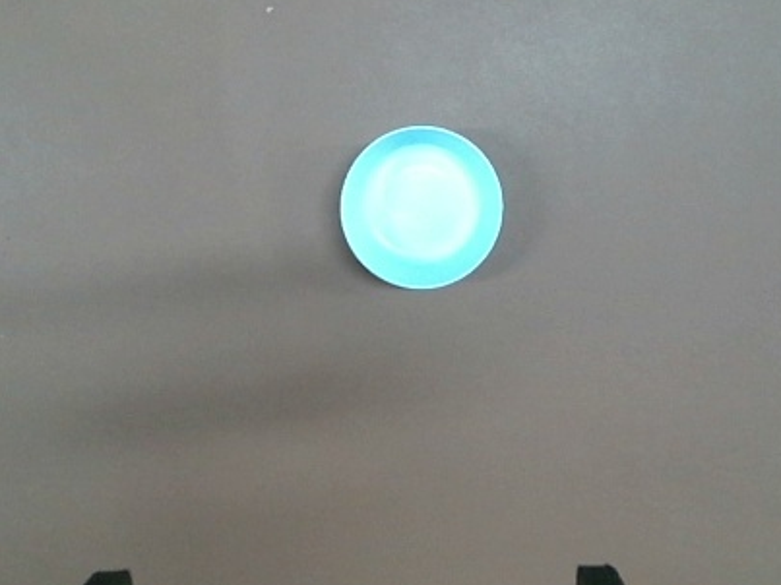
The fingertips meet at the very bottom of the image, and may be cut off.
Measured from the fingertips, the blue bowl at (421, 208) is 44.9 centimetres away.
